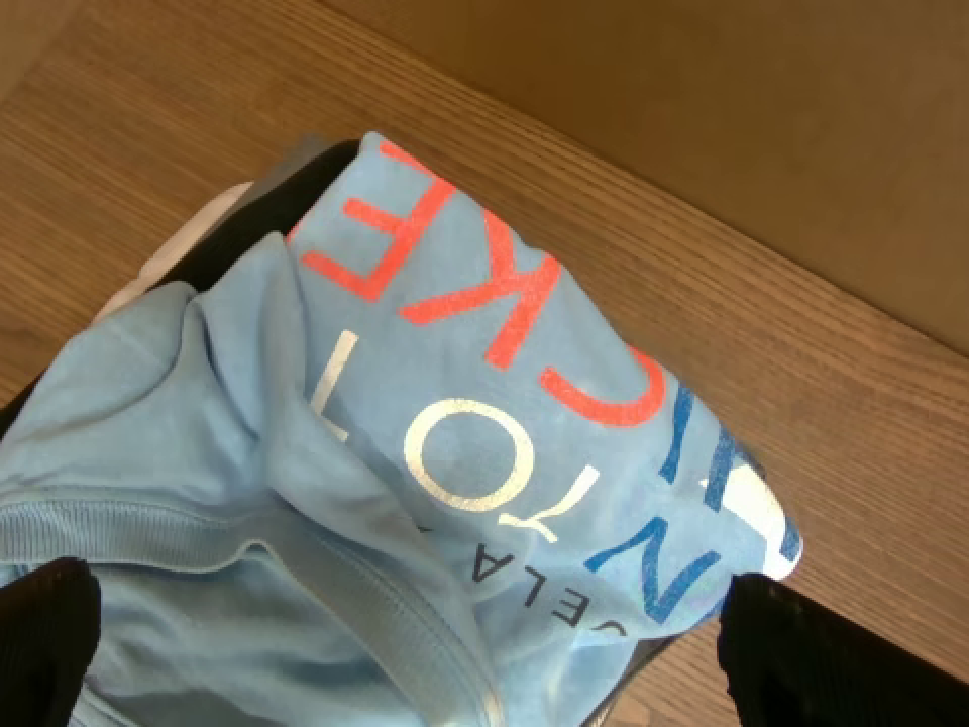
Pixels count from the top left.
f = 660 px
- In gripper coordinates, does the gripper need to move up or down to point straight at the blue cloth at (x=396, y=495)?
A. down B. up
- A
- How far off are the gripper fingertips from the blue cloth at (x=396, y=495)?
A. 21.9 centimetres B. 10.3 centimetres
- B
